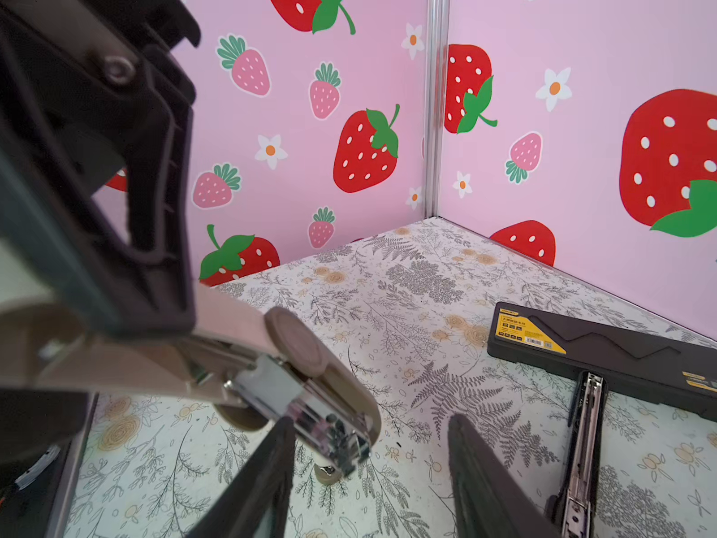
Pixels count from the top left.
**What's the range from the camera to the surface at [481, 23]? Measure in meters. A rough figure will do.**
About 0.58 meters.

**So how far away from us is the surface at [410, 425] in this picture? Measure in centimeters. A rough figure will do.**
It's 33 centimeters away.

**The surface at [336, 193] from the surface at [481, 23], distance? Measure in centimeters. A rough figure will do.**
approx 44 centimeters

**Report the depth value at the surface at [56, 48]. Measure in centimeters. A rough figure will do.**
Roughly 7 centimeters from the viewpoint.

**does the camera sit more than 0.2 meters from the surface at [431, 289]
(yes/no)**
Yes

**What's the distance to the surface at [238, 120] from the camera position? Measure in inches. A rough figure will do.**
Its depth is about 22 inches.

